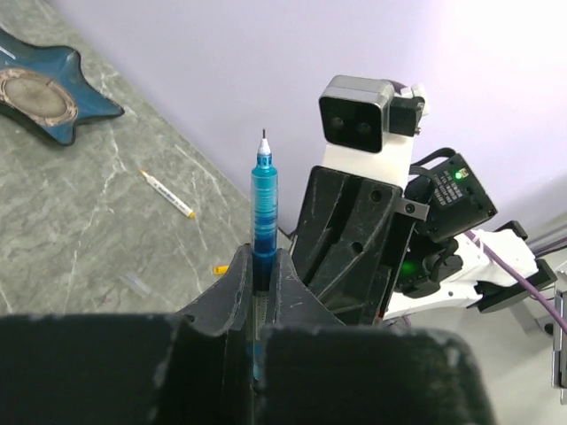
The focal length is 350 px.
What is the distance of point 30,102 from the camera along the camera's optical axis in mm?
480

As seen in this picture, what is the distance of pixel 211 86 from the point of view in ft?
2.240

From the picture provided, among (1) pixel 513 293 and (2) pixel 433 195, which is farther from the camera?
(1) pixel 513 293

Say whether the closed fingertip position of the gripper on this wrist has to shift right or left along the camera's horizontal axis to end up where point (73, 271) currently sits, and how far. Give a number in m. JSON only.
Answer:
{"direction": "left", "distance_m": 0.239}

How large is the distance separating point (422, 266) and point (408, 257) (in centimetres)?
1.4

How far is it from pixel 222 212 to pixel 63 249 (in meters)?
0.288

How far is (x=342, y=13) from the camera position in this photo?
1.862ft

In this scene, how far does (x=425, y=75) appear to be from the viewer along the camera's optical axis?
1.917 ft

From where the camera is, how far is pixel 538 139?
0.593m

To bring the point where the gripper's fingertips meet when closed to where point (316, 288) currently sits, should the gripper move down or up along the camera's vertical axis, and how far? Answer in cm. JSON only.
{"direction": "down", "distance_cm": 2.2}

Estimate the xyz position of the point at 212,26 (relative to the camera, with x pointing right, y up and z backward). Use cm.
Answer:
(-12.7, 34.3, -62.5)

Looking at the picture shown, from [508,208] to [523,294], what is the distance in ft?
0.860

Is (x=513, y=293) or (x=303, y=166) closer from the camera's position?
(x=513, y=293)

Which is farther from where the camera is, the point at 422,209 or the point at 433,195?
the point at 433,195

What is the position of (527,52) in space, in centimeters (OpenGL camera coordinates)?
(38.4, 25.4, -53.6)

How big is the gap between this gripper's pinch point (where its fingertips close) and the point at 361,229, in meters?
0.072

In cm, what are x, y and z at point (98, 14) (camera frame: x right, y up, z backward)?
(-35.6, 38.8, -66.5)

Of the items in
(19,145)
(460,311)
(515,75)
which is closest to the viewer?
(19,145)

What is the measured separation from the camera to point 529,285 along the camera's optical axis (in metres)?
0.427

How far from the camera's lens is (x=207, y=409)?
54mm

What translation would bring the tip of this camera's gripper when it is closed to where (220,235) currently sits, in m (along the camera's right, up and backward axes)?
(-0.103, -0.018, -0.462)

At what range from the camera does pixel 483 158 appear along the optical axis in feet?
2.065

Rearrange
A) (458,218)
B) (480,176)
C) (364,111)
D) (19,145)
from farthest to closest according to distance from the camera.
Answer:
(480,176)
(19,145)
(458,218)
(364,111)

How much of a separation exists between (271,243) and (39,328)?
98mm

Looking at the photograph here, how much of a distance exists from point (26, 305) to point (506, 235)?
0.565 metres

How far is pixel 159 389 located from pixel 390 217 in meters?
0.187

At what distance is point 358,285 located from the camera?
0.213m
